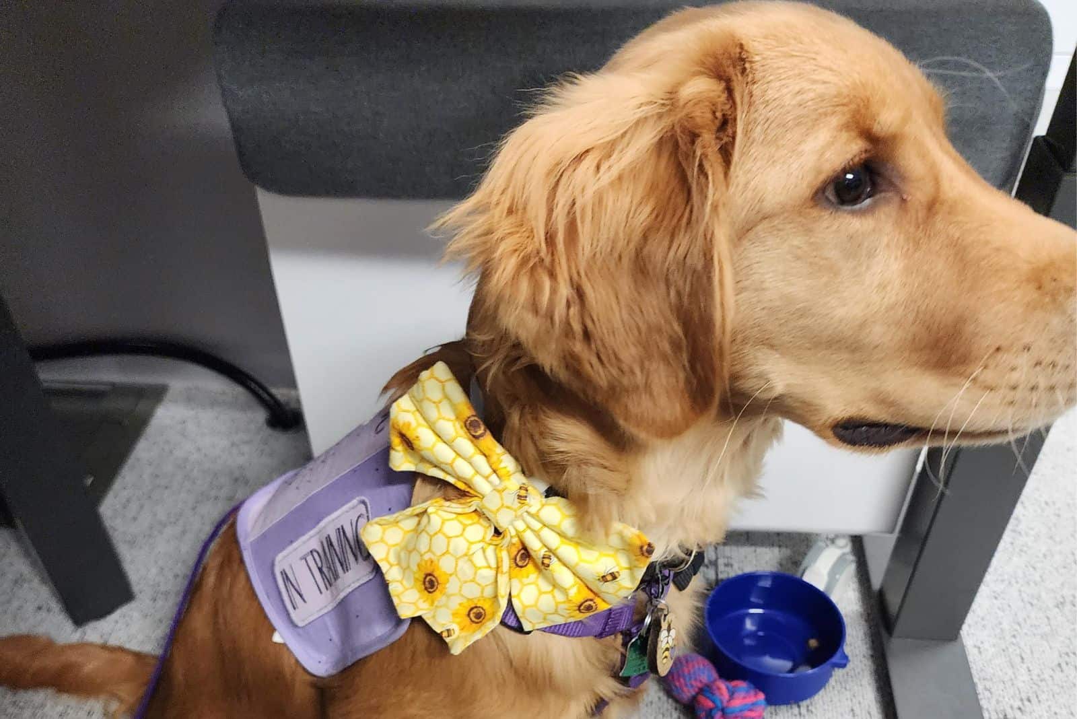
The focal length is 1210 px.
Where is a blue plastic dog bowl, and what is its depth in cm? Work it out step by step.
Position in the image: (775, 634)
Edge pixels: (711, 594), (839, 668)
Apparent span = √((839 - 711)² + (668 - 594)²) = 148 px
Real span ≈ 11.5 cm
Distance from the camera = focal length × real span / apparent span = 1210 × 11.5 / 148 = 94.0 cm
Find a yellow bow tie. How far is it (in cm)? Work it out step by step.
Position in the image: (487, 530)
Edge pixels: (390, 439), (581, 618)
Apparent span = √((581 - 390)² + (618 - 439)²) = 262 px
Real span ≈ 13.6 cm
Distance from the camera = focal length × real span / apparent span = 1210 × 13.6 / 262 = 62.8 cm
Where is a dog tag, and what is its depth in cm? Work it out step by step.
Position in the image: (660, 641)
Edge pixels: (660, 604), (660, 676)
Apparent span = 676 - 604 = 72 px
Real span ≈ 4.1 cm
Distance from the camera = focal length × real span / apparent span = 1210 × 4.1 / 72 = 68.9 cm
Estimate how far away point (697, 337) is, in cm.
56.8
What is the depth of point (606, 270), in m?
0.57
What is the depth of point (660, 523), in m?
0.66
